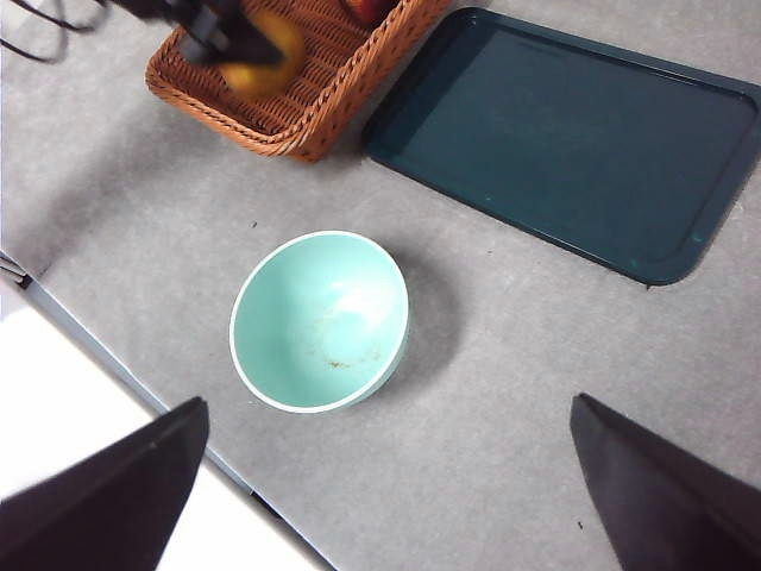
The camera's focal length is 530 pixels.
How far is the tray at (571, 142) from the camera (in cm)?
40.9
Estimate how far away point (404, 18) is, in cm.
40.9
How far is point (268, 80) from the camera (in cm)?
45.6
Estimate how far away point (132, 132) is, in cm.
53.5
